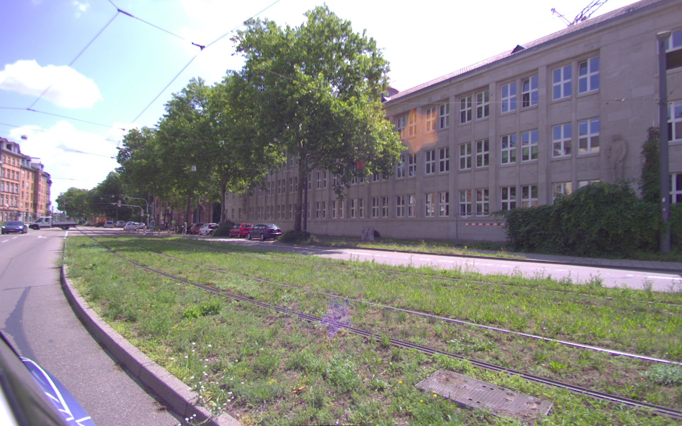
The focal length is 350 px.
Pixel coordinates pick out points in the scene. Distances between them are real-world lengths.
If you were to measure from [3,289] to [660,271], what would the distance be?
18333 mm

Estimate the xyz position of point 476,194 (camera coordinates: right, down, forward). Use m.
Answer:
(10.40, -1.23, 26.14)

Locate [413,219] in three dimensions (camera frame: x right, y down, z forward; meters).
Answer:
(6.66, 0.63, 30.09)

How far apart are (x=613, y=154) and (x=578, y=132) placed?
8.52ft

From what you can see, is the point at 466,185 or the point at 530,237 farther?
the point at 466,185

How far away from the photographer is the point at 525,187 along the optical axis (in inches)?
922

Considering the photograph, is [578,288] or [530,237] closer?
[578,288]

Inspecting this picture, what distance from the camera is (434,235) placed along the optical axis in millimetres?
28409

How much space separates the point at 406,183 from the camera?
3140 centimetres

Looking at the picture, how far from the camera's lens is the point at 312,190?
43.1m

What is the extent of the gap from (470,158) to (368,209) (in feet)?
35.2

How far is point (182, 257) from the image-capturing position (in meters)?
12.7

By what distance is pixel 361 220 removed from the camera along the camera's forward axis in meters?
35.5

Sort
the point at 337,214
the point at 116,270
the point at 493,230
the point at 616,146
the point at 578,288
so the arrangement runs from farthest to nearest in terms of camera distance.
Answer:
the point at 337,214 > the point at 493,230 > the point at 616,146 > the point at 116,270 > the point at 578,288

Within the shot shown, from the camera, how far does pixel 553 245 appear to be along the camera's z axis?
16.4 m

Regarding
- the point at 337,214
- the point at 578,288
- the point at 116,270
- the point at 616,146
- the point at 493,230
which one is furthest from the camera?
the point at 337,214

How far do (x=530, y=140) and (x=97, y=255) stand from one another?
27325 millimetres

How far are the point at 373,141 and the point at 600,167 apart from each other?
1283 cm

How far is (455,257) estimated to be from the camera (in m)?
16.2

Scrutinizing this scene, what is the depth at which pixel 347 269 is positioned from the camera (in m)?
10.9

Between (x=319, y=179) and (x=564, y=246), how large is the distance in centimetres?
3005

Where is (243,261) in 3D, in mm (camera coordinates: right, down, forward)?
(-3140, 1635, 12049)

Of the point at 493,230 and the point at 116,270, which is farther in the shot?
the point at 493,230
